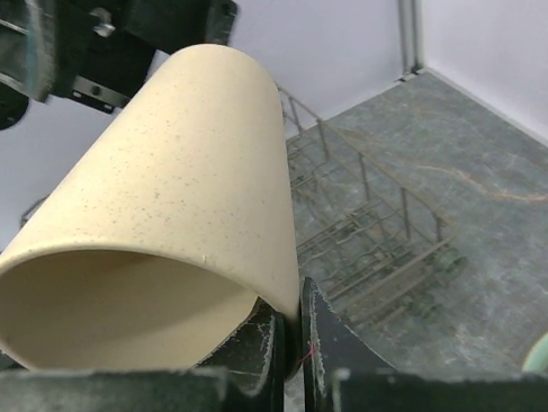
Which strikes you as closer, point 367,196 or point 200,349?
point 200,349

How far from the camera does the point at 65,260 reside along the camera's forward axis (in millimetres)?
142

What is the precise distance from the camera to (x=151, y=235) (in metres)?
0.099

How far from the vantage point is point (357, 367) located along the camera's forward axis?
7.6 cm

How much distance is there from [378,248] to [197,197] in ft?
1.489

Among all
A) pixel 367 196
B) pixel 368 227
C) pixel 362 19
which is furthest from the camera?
pixel 362 19

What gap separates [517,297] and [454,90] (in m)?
0.394

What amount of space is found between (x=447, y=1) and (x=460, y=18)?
0.120 ft

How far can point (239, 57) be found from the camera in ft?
0.649

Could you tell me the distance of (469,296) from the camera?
46.0 centimetres

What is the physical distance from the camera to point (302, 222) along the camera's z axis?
0.607m

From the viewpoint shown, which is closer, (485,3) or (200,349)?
(200,349)

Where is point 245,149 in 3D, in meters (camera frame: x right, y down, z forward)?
(-0.009, -0.018, 0.143)

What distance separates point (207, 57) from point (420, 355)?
14.55 inches

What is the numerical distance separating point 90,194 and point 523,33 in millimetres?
629

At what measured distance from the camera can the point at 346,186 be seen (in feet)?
2.068

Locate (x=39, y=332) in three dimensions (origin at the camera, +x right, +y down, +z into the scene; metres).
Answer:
(-0.070, 0.038, 0.134)

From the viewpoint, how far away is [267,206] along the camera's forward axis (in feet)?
0.423

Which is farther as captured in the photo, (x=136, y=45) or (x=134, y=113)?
(x=136, y=45)

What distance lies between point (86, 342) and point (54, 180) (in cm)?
64.5

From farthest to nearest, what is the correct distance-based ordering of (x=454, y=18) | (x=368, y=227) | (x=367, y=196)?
(x=454, y=18)
(x=367, y=196)
(x=368, y=227)

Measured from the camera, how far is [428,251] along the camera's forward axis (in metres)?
0.516

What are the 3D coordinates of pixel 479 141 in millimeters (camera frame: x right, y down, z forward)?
(295, -93, 616)
